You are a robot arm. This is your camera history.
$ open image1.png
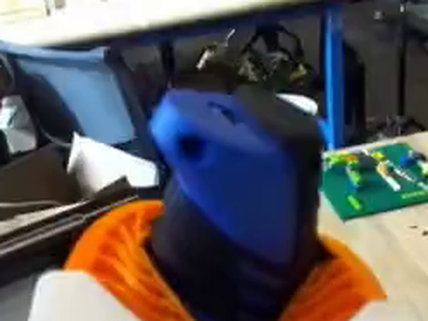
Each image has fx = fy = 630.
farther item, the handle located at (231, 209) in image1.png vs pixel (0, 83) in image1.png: pixel (0, 83) in image1.png
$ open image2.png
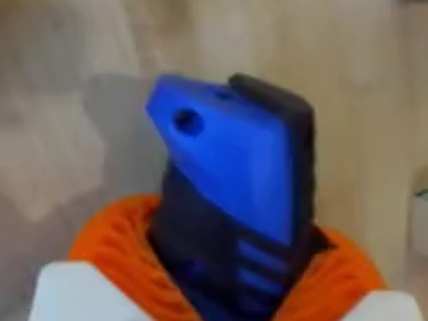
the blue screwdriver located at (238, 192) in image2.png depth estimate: 0.15 m
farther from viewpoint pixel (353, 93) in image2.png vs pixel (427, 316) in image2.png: pixel (427, 316) in image2.png
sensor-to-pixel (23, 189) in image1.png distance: 1.09 m
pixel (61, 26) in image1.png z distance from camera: 2.11 m
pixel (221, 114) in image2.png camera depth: 0.14 m
